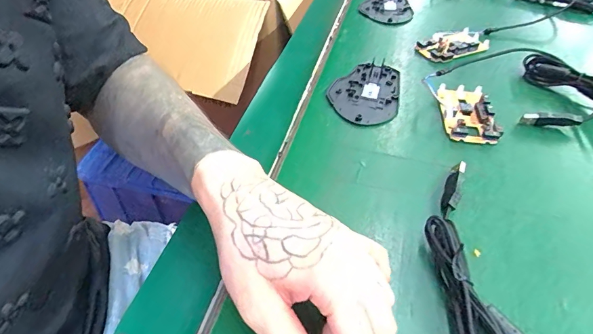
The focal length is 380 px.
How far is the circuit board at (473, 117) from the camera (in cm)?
37.5
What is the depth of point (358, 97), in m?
0.409
